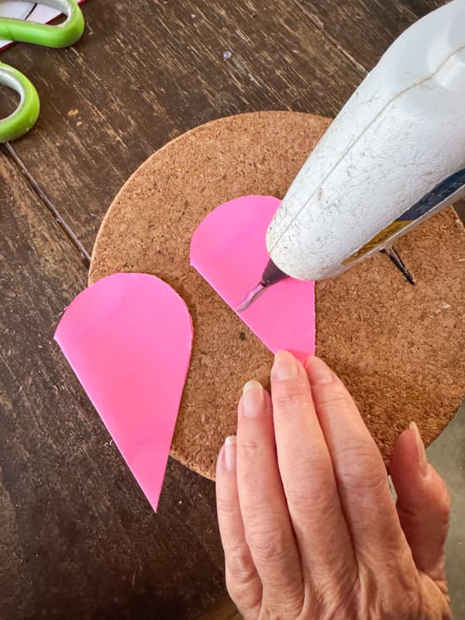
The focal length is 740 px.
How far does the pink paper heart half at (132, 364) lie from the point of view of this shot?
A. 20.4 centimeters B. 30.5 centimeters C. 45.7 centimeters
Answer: B
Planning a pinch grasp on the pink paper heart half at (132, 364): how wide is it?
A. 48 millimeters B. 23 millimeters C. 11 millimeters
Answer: A
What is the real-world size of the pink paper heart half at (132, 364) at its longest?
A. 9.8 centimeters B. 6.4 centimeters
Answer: A
